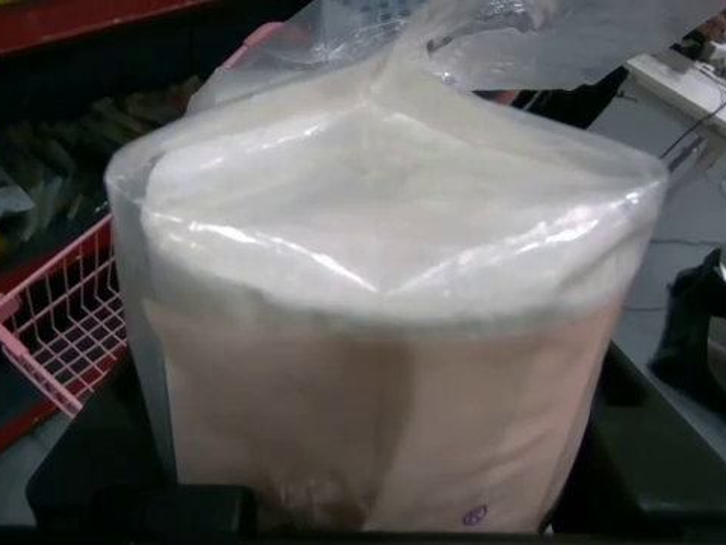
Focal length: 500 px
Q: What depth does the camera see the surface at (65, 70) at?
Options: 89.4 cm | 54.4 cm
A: 89.4 cm
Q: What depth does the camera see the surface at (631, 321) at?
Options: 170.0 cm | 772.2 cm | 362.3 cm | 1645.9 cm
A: 170.0 cm
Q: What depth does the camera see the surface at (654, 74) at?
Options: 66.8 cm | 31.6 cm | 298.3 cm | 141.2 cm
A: 141.2 cm
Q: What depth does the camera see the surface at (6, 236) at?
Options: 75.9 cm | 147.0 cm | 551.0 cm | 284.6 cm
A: 75.9 cm
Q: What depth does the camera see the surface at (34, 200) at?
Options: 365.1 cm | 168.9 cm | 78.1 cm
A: 78.1 cm
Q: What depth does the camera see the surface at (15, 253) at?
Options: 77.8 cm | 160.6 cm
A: 77.8 cm
